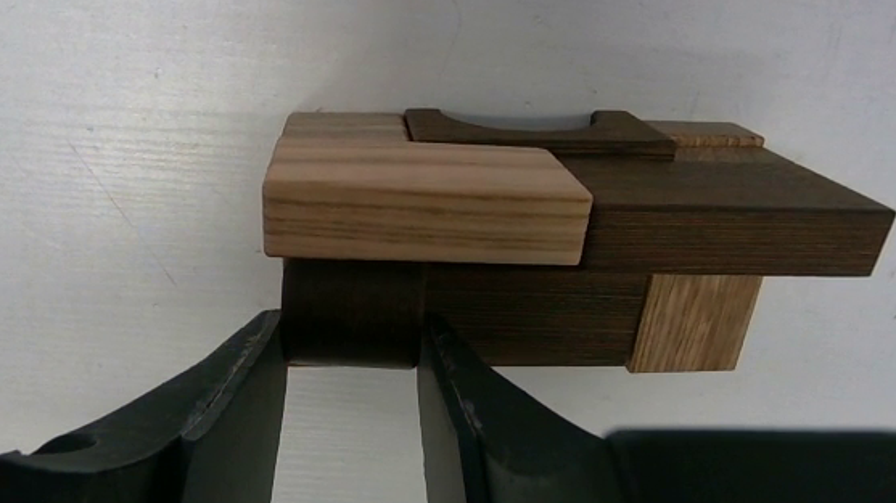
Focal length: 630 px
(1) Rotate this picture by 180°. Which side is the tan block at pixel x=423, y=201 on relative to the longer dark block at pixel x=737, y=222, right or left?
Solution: right
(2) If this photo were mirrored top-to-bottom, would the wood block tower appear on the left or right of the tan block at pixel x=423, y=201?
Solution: right
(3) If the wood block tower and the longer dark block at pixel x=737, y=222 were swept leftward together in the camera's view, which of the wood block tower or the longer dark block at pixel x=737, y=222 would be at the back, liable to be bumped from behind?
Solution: the longer dark block
